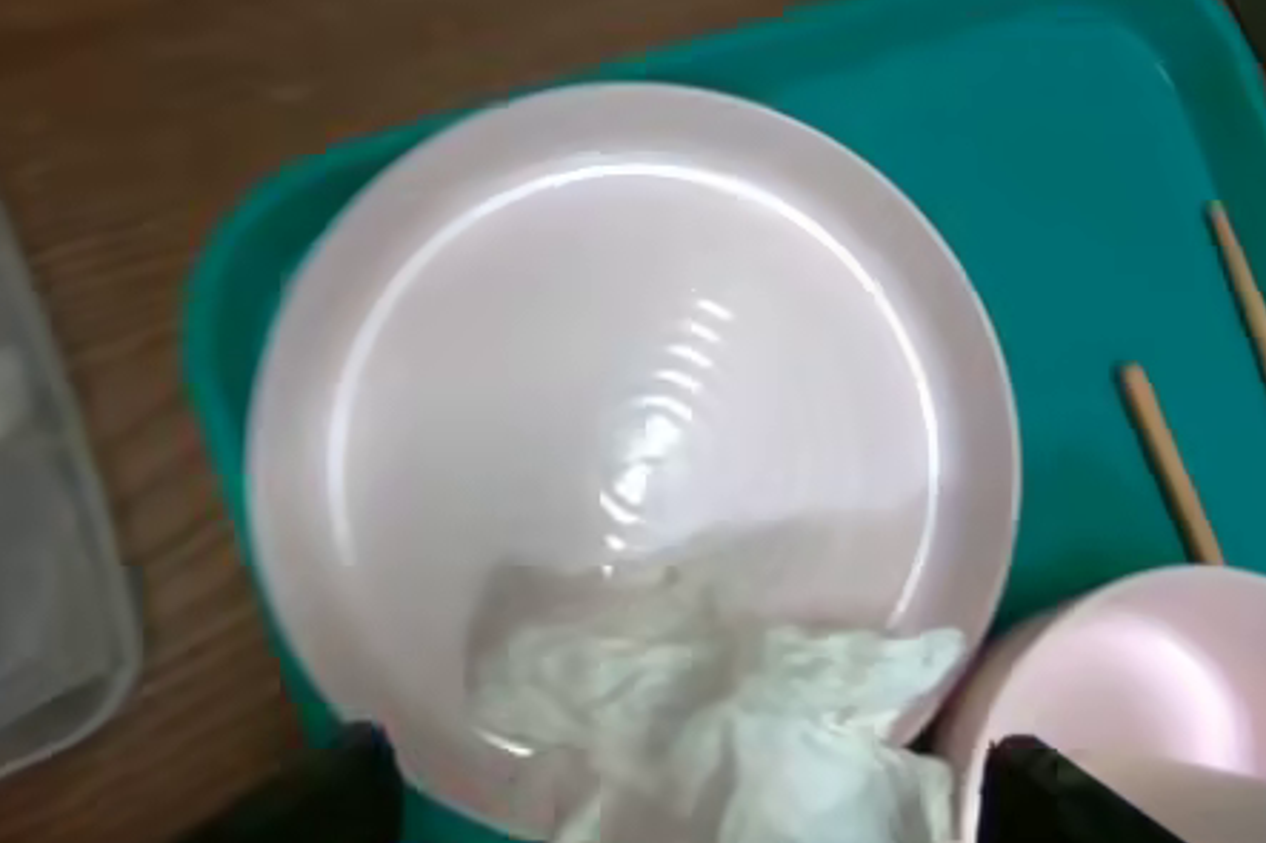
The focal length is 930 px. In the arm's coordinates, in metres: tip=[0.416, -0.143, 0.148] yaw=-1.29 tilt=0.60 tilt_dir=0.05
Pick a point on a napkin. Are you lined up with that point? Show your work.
Napkin: at (721, 741)
Spot straight below the gripper: (602, 643)
Gap right in the picture ≈ 0.030 m
Gap up in the picture ≈ -0.024 m
Picture right, in the arm's axes = (cos(yaw), sin(yaw)) = (cos(-1.29), sin(-1.29)) = (0.277, -0.961)
Picture up, in the arm's axes = (-sin(yaw), cos(yaw)) = (0.961, 0.277)
Move = gap right * picture right + gap up * picture up = 0.030 * (0.277, -0.961) + (-0.024) * (0.961, 0.277) = (-0.015, -0.035) m
Goal = tip + move = (0.416, -0.143) + (-0.015, -0.035) = (0.401, -0.178) m
Distance to move = sqrt((-0.015)^2 + (-0.035)^2) = 0.038 m
Lined up (within 0.02 m)? 0.038 >= 0.02, so no
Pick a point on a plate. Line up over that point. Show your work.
Plate: at (633, 415)
Spot straight below the gripper: (602, 643)
Gap right in the picture ≈ 0.006 m
Gap up in the picture ≈ 0.058 m
Picture right, in the arm's axes = (cos(yaw), sin(yaw)) = (cos(-1.29), sin(-1.29)) = (0.277, -0.961)
Picture up, in the arm's axes = (-sin(yaw), cos(yaw)) = (0.961, 0.277)
Move = gap right * picture right + gap up * picture up = 0.006 * (0.277, -0.961) + 0.058 * (0.961, 0.277) = (0.057, 0.010) m
Goal = tip + move = (0.416, -0.143) + (0.057, 0.010) = (0.473, -0.133) m
Distance to move = sqrt(0.057^2 + 0.010^2) = 0.058 m
Lined up before moving (within 0.02 m)? 0.058 >= 0.02, so no
